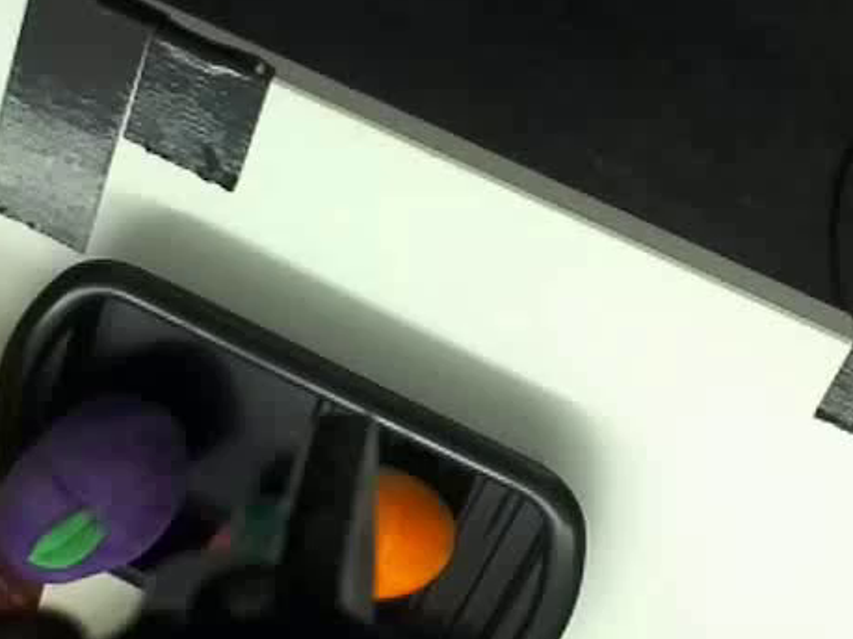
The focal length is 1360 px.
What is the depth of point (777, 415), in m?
0.53
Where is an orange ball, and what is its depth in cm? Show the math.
Pixel: (415, 517)
Edge pixels: (415, 478), (415, 591)
Size in the image = 591 - 478 = 113 px
Physical size ~ 4.6 cm
Distance from the camera = focal length * physical size / size in the image = 1360 * 4.6 / 113 = 55.4 cm
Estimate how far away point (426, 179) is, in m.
0.52
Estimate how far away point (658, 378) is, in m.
0.53
